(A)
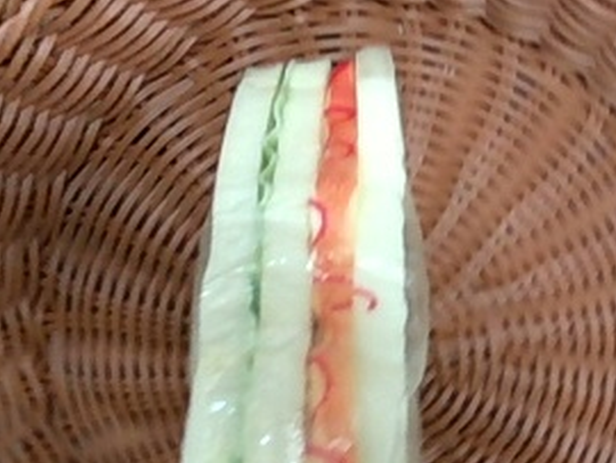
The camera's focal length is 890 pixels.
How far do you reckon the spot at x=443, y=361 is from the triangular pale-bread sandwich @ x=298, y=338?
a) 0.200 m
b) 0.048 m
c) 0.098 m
c
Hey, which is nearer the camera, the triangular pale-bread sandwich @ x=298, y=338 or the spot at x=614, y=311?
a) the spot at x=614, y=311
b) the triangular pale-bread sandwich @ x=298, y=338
b
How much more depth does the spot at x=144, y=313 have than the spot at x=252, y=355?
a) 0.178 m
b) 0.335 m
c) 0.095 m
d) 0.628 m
c
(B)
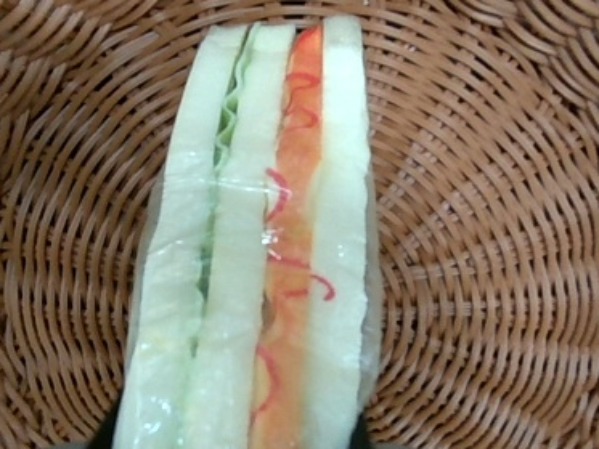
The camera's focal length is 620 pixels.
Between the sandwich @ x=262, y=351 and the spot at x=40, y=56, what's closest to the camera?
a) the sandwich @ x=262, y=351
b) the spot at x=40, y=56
a
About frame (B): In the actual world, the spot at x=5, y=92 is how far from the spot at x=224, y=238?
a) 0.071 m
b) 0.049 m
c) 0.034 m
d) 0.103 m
d
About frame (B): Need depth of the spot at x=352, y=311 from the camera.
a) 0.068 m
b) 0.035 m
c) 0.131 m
c
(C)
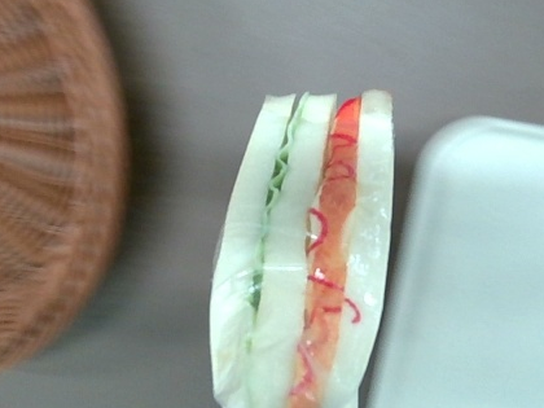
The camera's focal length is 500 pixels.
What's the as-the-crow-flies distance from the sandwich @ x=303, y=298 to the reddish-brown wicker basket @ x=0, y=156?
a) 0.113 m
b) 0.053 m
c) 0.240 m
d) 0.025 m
c
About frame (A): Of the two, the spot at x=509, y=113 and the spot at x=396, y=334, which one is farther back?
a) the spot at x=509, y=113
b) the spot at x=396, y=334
a
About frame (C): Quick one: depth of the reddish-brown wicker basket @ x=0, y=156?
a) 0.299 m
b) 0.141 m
a
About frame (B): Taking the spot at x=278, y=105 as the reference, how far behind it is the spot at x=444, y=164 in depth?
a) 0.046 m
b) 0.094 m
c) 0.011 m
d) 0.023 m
a
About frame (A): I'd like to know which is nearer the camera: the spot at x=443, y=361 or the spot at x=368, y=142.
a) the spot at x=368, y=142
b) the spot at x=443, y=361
a
